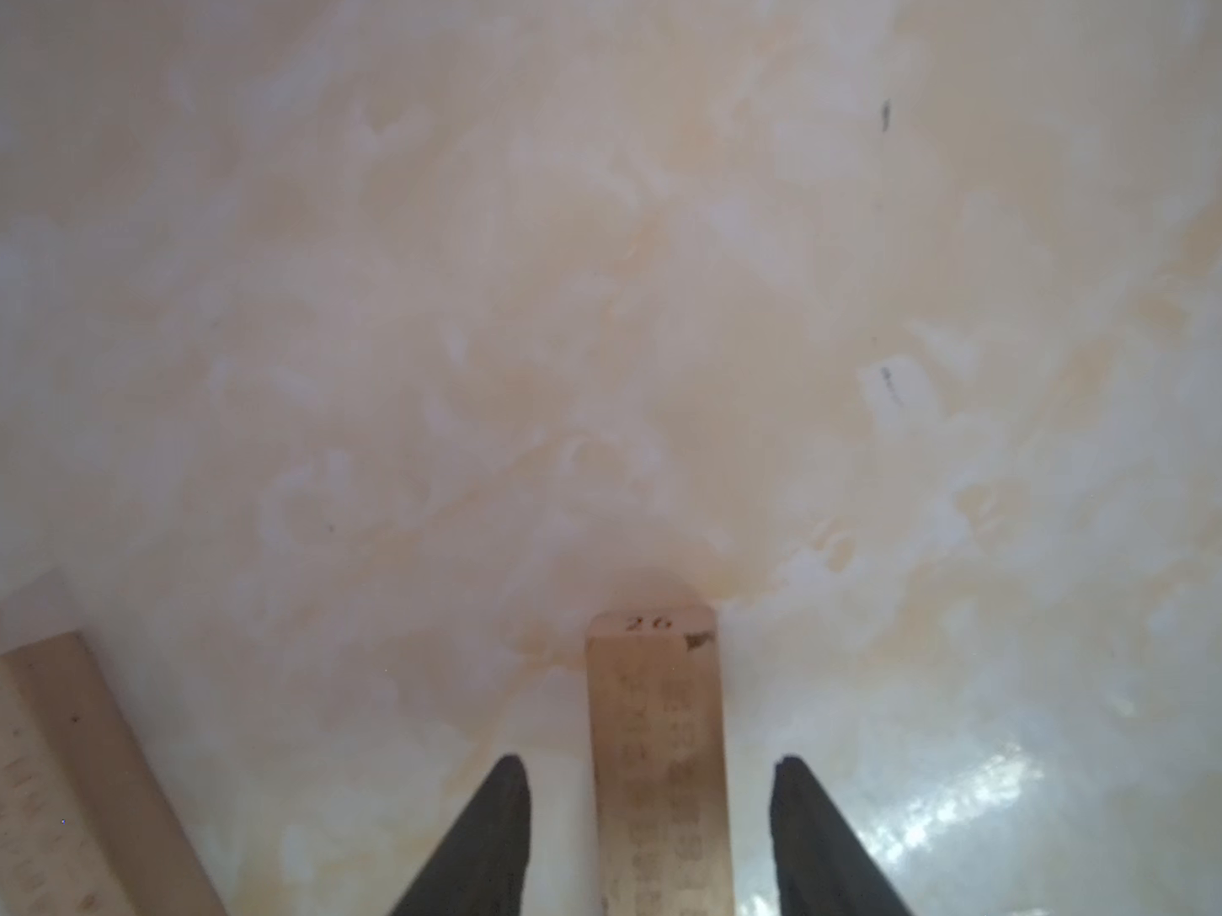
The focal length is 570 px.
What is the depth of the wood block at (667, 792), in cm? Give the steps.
Real size ≈ 2.3 cm
Opposite edges: (596, 797), (726, 789)
Size in pixels = √((726 - 596)² + (797 - 789)²) = 130 px
Depth = focal length · real size / size in pixels = 570 · 2.3 / 130 = 10.1 cm
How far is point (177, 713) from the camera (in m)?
0.12
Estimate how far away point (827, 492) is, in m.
0.11
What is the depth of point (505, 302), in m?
0.11
